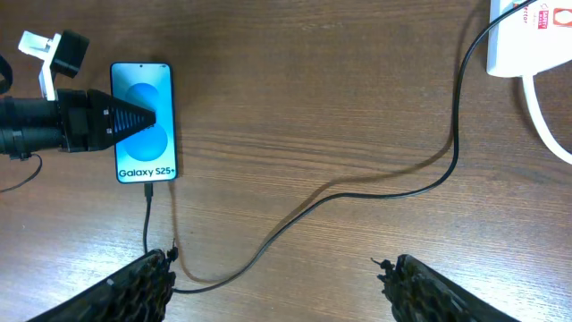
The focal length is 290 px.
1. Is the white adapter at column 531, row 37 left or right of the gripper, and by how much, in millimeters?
Right 235 mm
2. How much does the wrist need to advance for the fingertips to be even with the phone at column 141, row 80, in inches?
12.6 in
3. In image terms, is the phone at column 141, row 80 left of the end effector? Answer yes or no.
Yes
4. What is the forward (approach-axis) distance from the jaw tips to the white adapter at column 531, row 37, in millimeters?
229 mm
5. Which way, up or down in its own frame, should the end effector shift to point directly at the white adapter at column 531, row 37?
Up
